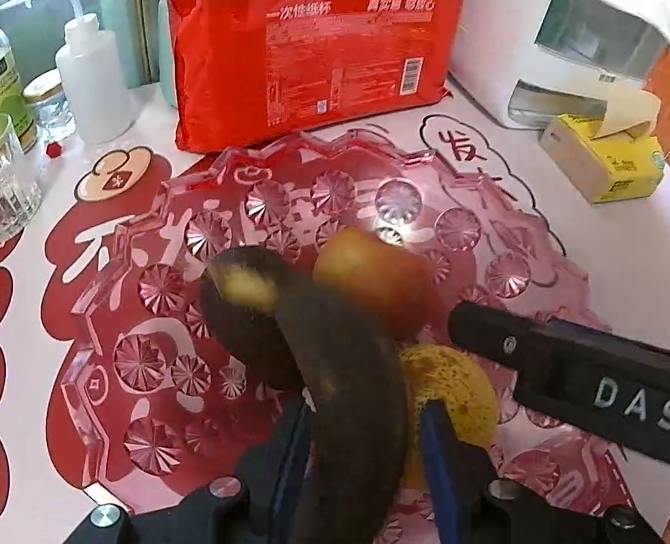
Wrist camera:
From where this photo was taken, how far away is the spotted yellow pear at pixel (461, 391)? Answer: Around 16.4 centimetres
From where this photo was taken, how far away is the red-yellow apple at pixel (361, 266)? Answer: Around 20.6 centimetres
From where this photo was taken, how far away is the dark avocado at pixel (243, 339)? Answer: Around 18.6 centimetres
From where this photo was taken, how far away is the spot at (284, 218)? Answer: Around 25.4 centimetres
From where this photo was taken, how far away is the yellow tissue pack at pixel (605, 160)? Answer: Around 33.1 centimetres
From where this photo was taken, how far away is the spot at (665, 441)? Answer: Around 5.6 centimetres
